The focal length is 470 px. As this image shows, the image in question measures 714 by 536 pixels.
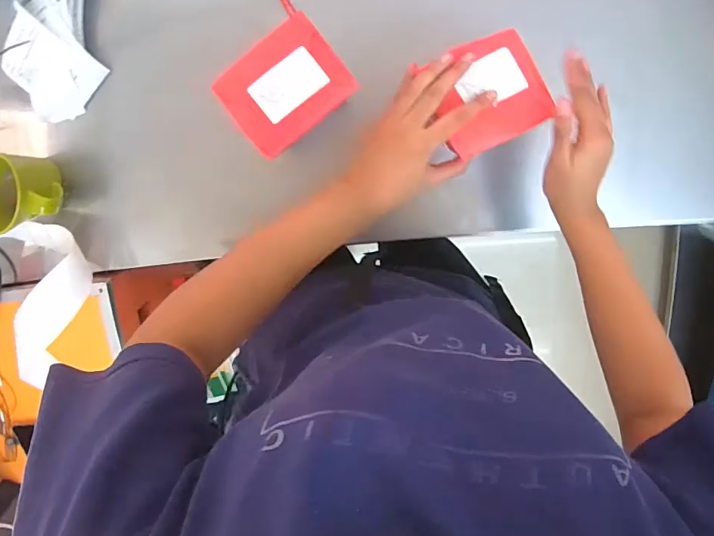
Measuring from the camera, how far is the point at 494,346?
0.30 metres

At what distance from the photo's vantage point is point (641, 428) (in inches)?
13.82

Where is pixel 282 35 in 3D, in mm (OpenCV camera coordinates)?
(-69, -198, 361)

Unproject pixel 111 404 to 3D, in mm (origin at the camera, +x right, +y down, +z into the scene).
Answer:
(-150, 79, 244)

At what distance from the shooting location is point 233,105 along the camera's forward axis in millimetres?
378

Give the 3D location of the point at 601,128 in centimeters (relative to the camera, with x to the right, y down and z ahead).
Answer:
(21.5, -12.7, 36.1)

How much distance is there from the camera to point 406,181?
0.39m

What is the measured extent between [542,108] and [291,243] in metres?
0.25

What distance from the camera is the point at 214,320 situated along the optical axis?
34.4cm

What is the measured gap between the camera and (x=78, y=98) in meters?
0.46

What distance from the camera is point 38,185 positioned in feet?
1.46

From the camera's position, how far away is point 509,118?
0.38 m

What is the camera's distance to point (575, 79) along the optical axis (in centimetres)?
35.3
